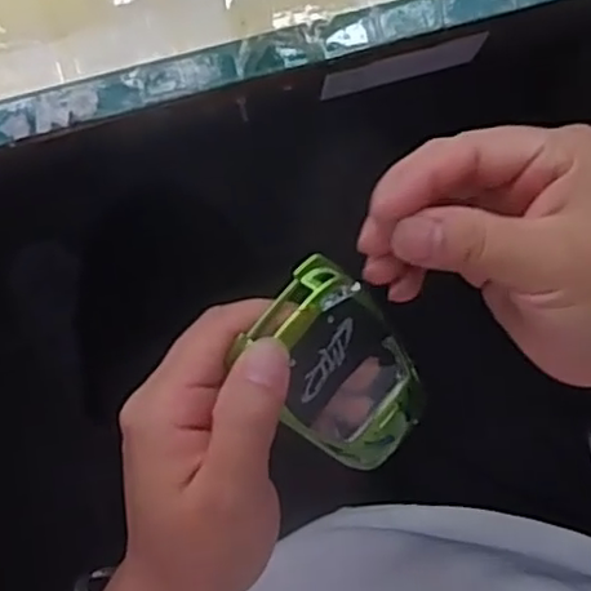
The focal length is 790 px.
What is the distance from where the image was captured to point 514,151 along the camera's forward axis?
24.8 cm

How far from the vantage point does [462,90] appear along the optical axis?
924mm

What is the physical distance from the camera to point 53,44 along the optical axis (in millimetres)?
349

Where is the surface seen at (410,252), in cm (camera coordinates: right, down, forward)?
(3.7, -1.3, 25.1)

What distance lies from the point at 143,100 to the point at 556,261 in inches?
7.61

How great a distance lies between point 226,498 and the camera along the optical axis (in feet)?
0.768

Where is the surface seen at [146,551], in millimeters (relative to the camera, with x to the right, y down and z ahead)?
(-48, 83, 254)

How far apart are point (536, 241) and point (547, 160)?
28mm

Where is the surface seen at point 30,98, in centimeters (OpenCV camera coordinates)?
(-11.1, -8.1, 34.6)

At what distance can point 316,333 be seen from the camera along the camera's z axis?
0.835 feet

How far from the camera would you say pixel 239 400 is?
0.785 feet

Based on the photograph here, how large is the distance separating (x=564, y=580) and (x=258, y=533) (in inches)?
7.39

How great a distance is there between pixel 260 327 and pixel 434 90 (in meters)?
0.714

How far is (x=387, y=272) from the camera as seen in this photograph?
264 millimetres

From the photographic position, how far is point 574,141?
0.249 m

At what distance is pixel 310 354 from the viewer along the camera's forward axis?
0.255 m
